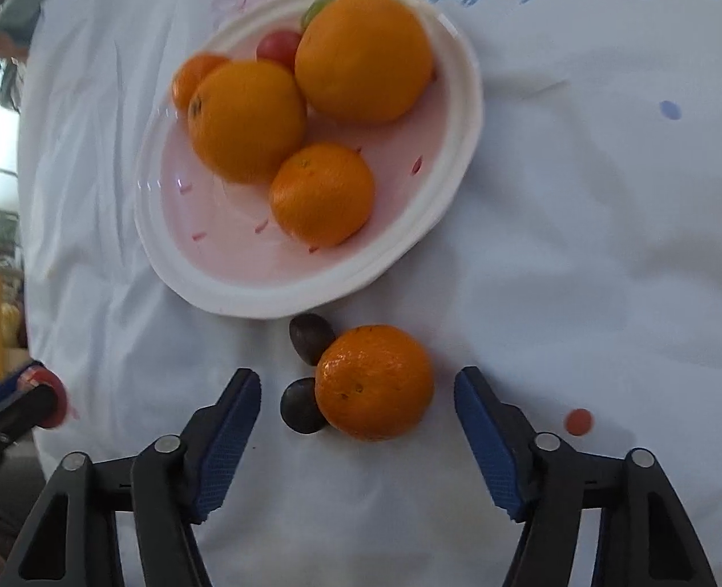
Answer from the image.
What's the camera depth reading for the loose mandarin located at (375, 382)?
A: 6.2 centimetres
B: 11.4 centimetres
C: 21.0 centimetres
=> B: 11.4 centimetres
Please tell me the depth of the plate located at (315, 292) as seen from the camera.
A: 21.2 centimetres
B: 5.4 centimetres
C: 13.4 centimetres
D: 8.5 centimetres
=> C: 13.4 centimetres
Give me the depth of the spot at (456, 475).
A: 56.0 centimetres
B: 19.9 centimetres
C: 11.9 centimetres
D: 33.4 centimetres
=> C: 11.9 centimetres
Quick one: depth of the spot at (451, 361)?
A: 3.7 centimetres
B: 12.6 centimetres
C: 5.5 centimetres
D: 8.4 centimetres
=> B: 12.6 centimetres
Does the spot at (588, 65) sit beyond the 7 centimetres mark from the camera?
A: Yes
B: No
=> A: Yes
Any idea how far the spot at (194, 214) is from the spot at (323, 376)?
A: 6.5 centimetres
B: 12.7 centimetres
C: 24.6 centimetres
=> B: 12.7 centimetres
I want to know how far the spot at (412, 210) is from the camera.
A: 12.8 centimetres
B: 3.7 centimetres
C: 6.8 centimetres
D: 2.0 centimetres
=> A: 12.8 centimetres
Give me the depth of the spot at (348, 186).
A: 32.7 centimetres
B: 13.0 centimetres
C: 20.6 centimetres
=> B: 13.0 centimetres
